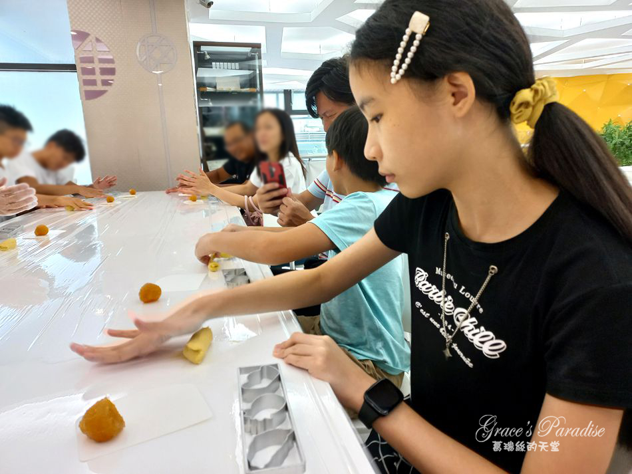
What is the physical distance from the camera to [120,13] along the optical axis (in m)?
2.67

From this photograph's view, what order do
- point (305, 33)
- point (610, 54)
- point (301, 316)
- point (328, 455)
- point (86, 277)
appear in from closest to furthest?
point (328, 455) → point (86, 277) → point (301, 316) → point (305, 33) → point (610, 54)

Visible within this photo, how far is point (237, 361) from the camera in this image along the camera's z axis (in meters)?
0.57

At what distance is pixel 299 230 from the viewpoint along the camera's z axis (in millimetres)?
916

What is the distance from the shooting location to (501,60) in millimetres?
478

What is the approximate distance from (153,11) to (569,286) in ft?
10.4

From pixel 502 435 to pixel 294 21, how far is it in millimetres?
5152

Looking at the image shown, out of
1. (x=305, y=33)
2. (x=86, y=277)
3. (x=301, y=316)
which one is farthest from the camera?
(x=305, y=33)

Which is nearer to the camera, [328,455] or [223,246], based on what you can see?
[328,455]

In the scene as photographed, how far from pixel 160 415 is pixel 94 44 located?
3.03 metres

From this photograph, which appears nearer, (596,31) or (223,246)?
(223,246)

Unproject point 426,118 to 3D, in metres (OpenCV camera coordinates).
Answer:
(0.14, -0.15, 0.49)

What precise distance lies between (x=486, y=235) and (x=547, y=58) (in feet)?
28.9

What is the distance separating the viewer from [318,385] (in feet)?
1.66

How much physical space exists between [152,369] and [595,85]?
461 inches

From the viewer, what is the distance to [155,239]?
1290mm

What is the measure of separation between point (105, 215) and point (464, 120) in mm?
1699

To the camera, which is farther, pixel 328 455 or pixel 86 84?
pixel 86 84

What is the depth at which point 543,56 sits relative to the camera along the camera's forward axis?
7.02 meters

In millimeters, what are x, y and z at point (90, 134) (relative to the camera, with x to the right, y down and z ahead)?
(-1622, -736, 2766)

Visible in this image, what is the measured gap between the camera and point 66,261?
1.07m

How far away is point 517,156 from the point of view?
0.52 metres

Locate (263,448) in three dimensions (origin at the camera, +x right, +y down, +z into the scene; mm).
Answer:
(-54, 217, 395)
